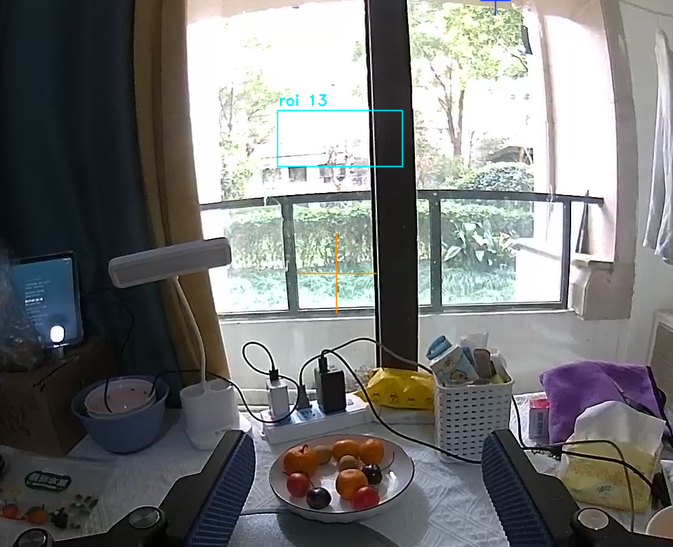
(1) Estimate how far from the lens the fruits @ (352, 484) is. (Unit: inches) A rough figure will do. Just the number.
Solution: 17
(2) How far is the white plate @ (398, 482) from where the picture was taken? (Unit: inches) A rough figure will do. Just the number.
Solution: 18
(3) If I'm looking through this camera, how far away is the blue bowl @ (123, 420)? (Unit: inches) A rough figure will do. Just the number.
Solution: 20
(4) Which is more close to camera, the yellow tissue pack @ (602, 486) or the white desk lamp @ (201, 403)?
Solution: yellow tissue pack
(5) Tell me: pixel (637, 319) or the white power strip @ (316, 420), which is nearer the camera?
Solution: white power strip @ (316, 420)
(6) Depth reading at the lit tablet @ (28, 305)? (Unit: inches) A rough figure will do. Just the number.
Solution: 25
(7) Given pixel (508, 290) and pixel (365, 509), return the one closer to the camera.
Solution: pixel (365, 509)
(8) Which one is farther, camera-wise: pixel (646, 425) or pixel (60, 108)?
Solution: pixel (60, 108)
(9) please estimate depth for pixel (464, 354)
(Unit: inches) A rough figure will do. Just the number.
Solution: 20
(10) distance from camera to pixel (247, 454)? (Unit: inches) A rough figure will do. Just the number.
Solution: 4
